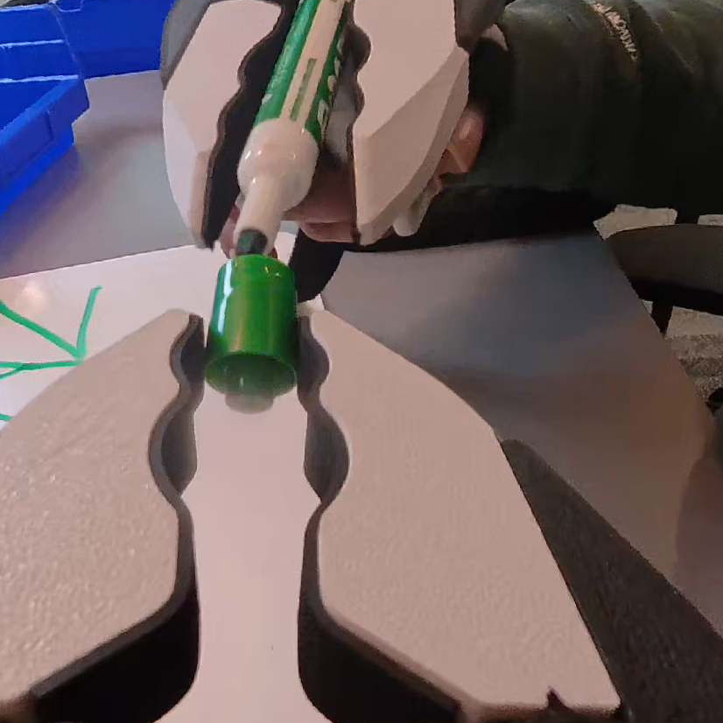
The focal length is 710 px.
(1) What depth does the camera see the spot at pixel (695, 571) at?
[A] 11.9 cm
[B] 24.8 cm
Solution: [B]
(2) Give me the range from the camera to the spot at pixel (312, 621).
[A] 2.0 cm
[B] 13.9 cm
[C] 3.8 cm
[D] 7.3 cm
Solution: [D]
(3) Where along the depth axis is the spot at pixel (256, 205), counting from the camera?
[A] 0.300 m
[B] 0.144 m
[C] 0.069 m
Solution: [B]
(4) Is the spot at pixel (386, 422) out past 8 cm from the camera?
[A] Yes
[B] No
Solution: [A]
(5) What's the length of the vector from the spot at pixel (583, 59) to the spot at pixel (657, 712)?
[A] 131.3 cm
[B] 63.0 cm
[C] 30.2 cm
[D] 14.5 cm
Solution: [C]
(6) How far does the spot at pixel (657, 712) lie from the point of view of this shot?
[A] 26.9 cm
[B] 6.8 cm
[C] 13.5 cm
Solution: [B]
